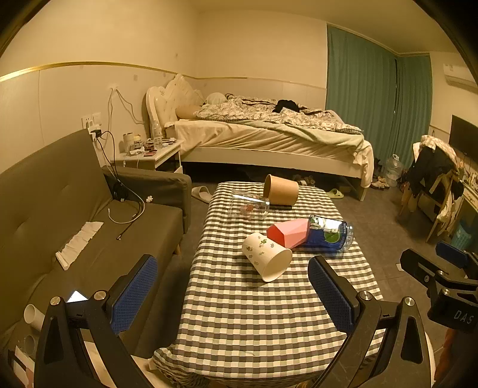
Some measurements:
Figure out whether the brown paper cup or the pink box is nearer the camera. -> pink box
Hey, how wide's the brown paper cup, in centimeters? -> 7.5
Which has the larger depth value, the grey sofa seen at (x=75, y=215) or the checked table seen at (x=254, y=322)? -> grey sofa
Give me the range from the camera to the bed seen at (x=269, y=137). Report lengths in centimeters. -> 142.1
